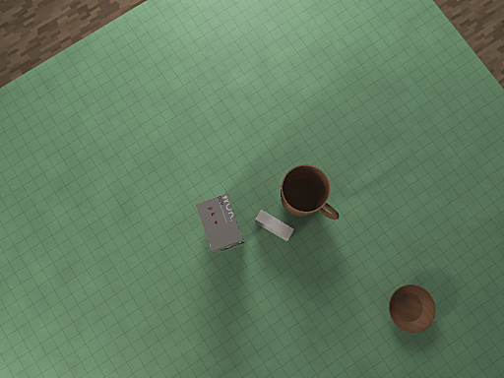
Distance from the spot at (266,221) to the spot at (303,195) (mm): 110
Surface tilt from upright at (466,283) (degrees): 90
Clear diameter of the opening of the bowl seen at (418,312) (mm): 85
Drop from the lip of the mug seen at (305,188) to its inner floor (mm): 107
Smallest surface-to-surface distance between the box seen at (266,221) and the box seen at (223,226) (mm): 33
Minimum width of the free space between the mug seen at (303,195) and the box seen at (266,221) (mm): 25
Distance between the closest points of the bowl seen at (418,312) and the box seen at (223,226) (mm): 294
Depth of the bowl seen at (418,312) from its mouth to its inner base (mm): 20
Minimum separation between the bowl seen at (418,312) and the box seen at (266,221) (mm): 222
